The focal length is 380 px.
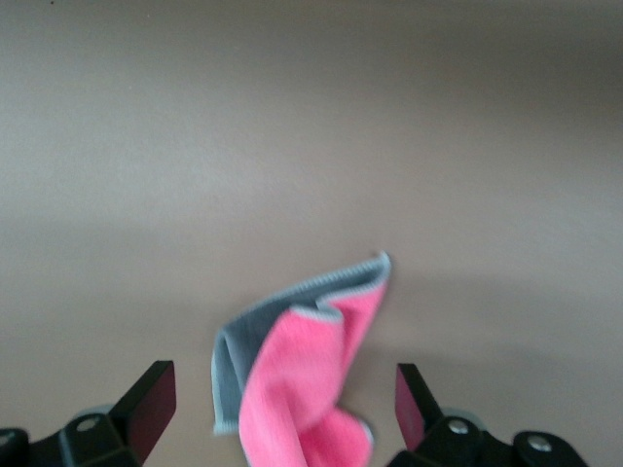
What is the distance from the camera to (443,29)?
29.2cm

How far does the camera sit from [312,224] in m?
0.306

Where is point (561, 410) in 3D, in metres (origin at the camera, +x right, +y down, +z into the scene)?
(0.195, 0.138, 0.294)

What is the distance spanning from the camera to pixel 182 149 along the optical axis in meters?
0.312

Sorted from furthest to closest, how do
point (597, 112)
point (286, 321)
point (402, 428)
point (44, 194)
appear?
point (44, 194) > point (597, 112) > point (286, 321) > point (402, 428)

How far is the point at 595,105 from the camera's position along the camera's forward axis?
285mm

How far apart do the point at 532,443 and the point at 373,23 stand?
0.298 meters

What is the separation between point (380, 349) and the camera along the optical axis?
30.5 cm

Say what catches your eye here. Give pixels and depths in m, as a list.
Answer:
- pink towel [306,376]: 0.273 m

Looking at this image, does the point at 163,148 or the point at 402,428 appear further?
the point at 163,148

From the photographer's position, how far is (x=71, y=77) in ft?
1.040

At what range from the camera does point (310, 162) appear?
0.304 m

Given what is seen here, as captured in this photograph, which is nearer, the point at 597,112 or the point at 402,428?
the point at 402,428

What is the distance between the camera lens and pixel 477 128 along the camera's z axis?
0.292 metres

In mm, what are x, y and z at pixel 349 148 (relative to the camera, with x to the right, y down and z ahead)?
(29, -69, 301)

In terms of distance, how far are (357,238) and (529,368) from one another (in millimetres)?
170

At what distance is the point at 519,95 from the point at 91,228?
0.366 m

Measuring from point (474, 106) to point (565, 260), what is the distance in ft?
0.456
